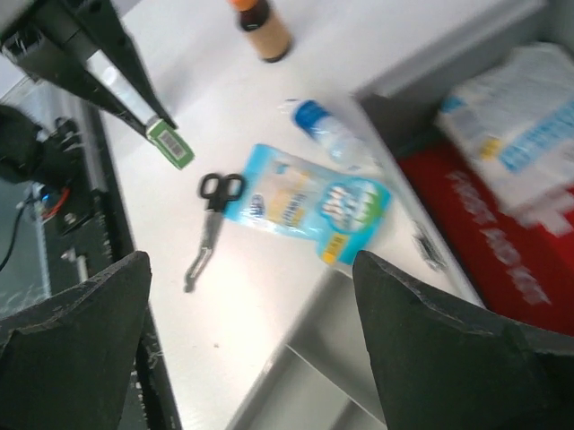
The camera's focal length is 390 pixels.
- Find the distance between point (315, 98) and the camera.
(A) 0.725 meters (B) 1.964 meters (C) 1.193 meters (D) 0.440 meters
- (D) 0.440 meters
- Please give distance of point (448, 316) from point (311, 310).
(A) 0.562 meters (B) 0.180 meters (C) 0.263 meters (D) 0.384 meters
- (C) 0.263 meters
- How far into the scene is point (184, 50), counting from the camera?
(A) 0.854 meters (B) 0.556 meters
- (B) 0.556 meters
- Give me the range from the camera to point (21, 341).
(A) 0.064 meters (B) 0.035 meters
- (A) 0.064 meters
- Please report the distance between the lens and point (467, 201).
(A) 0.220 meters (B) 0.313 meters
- (B) 0.313 meters
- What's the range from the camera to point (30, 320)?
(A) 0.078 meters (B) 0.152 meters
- (A) 0.078 meters
